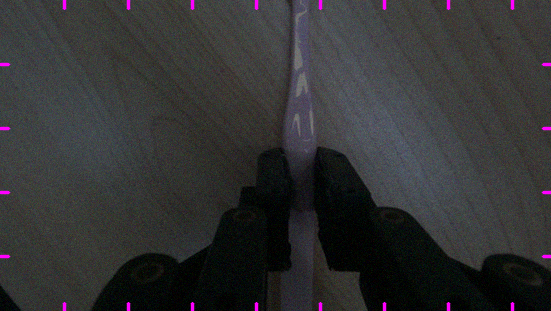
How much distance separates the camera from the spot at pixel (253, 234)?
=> That's 63 millimetres.
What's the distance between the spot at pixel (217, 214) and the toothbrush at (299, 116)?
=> Somewhere around 53 millimetres.
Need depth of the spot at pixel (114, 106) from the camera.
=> Looks like 111 millimetres.
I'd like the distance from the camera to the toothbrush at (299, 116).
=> Close to 99 millimetres.
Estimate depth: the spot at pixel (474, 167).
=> Around 113 millimetres.
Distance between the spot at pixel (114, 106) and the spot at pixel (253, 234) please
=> ~85 millimetres
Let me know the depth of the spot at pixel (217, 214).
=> Depth: 117 millimetres.
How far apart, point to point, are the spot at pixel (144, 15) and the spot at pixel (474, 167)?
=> Roughly 142 millimetres in a straight line.
